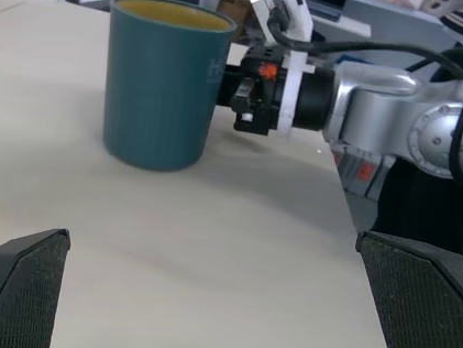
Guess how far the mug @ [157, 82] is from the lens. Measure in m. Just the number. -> 0.28
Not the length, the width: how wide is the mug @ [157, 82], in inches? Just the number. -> 3
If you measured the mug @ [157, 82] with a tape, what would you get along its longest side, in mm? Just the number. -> 127
